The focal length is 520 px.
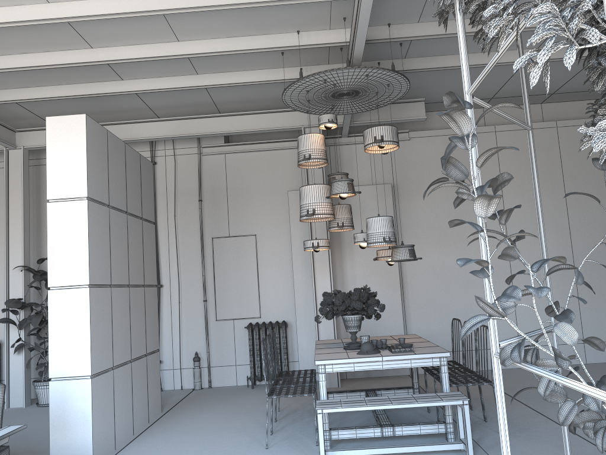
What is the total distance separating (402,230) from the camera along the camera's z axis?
27.6ft

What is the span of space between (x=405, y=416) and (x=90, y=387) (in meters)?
3.24

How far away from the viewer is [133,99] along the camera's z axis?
25.0ft

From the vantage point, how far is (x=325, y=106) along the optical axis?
256 inches

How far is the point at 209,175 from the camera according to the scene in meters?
8.62

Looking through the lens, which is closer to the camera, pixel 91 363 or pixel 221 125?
pixel 91 363

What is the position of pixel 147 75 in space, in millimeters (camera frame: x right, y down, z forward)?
(-2021, -1975, 6829)

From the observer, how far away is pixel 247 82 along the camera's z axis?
6.87 metres

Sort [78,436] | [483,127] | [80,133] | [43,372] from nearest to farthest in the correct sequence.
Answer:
[78,436] < [80,133] < [43,372] < [483,127]

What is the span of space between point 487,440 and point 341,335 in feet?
11.8

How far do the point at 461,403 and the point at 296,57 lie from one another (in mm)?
4462

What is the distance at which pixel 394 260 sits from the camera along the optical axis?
5.62 metres

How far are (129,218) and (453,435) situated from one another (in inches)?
161

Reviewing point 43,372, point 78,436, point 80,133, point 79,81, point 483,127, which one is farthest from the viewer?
point 483,127

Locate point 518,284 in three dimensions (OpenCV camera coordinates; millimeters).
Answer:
(3399, 890, 8269)

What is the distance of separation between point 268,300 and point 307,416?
8.66 feet

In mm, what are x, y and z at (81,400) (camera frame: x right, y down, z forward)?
(-1989, 1557, 4722)

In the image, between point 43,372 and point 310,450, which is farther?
point 43,372

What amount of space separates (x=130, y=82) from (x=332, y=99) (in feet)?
8.94

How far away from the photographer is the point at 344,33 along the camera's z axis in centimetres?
592

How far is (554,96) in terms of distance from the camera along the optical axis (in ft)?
28.7

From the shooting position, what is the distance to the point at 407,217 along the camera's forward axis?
8.44 metres

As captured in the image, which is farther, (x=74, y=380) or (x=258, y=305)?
(x=258, y=305)
